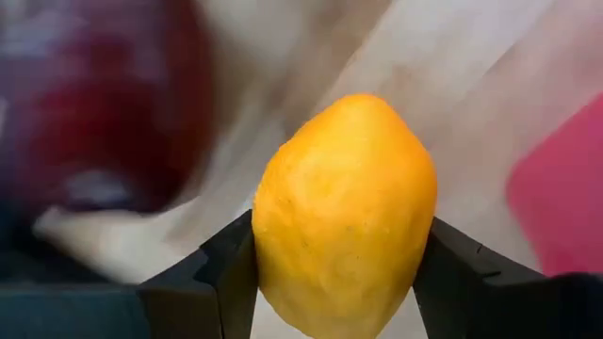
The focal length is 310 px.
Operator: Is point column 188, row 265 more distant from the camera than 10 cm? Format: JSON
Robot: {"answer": false}
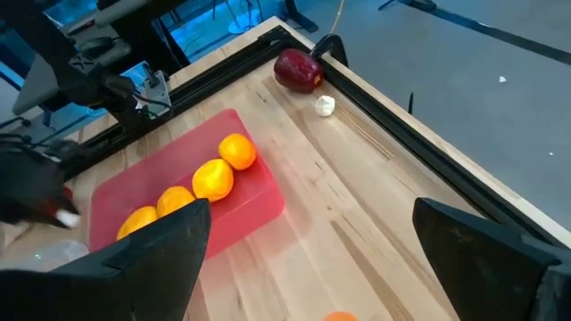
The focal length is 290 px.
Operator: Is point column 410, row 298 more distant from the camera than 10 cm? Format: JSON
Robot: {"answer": true}
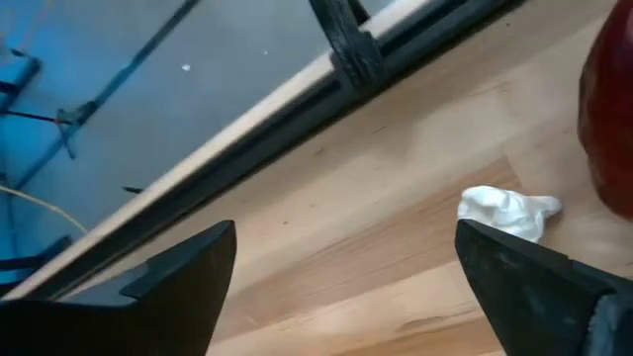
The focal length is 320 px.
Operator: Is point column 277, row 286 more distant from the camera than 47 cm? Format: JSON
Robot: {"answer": false}
